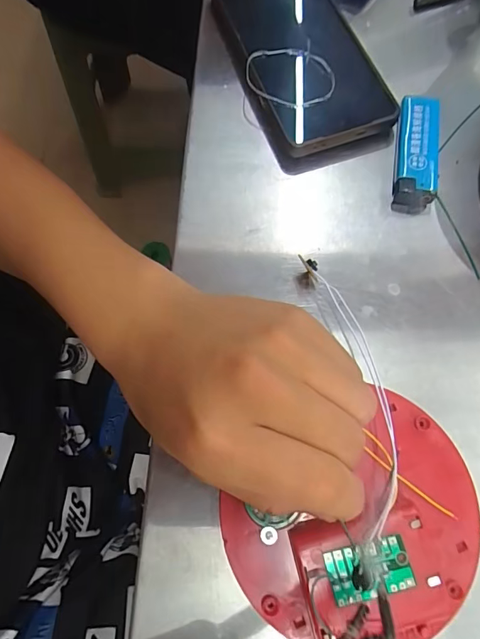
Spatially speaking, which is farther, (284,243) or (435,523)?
(284,243)

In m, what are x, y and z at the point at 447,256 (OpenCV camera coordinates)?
(0.123, -0.037, 0.248)

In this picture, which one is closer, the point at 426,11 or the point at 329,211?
the point at 329,211

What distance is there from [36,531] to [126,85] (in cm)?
141.7

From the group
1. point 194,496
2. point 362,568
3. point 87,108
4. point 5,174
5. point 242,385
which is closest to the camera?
point 242,385

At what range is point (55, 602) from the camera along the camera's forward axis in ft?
0.997

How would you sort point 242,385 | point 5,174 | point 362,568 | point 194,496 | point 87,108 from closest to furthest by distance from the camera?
1. point 242,385
2. point 362,568
3. point 5,174
4. point 194,496
5. point 87,108

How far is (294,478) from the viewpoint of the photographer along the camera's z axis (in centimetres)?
14.7

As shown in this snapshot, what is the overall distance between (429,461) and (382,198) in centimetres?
15.9

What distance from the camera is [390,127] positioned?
0.880ft

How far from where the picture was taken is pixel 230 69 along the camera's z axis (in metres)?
0.291

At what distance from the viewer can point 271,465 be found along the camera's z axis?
0.477 feet

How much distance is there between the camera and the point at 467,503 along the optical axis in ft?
0.664

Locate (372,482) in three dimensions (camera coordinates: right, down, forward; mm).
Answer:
(65, 80, 204)

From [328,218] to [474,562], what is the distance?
193mm

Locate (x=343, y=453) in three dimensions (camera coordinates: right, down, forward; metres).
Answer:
(0.040, 0.051, 0.160)

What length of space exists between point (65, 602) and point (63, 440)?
0.374 feet

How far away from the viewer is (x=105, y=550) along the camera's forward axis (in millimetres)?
336

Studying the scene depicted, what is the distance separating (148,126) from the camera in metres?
1.203

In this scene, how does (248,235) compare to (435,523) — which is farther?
(248,235)

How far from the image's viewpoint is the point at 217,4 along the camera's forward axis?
0.314 m

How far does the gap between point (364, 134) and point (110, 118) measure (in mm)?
1127

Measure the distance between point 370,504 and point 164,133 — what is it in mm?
1203
